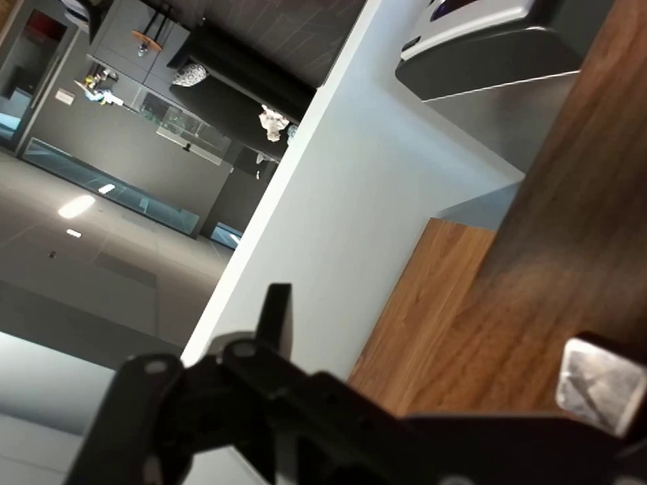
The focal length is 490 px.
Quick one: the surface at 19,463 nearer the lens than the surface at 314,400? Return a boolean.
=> false
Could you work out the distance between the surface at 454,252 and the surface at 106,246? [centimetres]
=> 454
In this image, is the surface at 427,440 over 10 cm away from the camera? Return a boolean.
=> false
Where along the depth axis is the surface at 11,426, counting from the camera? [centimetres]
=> 173
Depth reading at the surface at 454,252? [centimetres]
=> 91
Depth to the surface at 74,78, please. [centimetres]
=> 611
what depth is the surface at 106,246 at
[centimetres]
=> 481
